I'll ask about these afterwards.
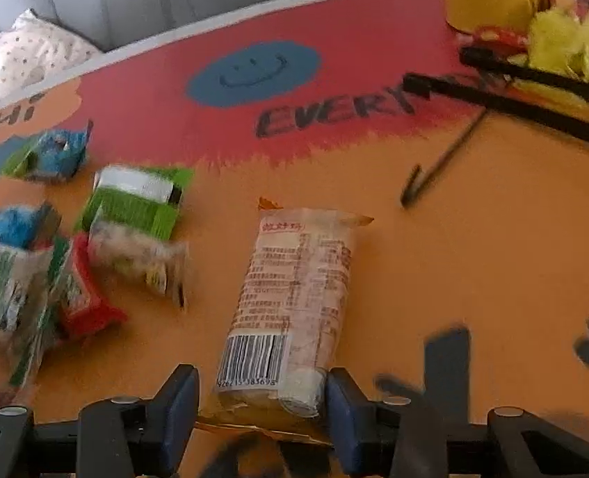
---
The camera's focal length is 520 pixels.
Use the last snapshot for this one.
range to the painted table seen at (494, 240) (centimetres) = 21
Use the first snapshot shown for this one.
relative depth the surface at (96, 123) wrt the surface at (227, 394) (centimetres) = 22
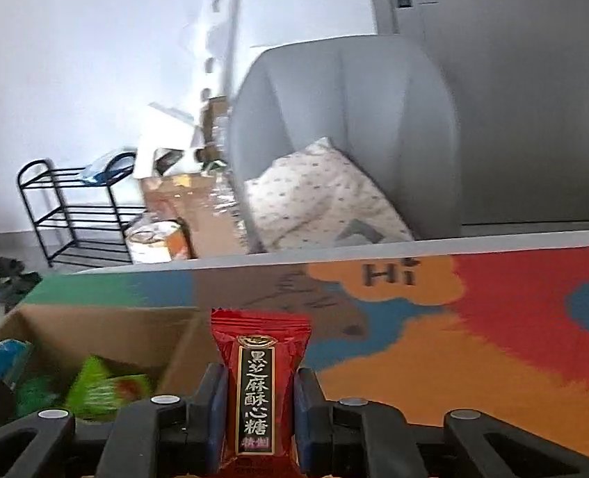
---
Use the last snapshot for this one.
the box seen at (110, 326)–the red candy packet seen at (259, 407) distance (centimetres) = 25
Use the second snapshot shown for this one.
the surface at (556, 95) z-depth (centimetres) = 175
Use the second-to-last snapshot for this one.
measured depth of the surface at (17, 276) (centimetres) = 19
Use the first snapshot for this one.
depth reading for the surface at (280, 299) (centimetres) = 15
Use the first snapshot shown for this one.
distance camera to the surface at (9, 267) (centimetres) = 20
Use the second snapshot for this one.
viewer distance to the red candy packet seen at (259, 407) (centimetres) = 12
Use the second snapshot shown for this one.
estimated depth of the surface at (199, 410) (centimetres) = 10
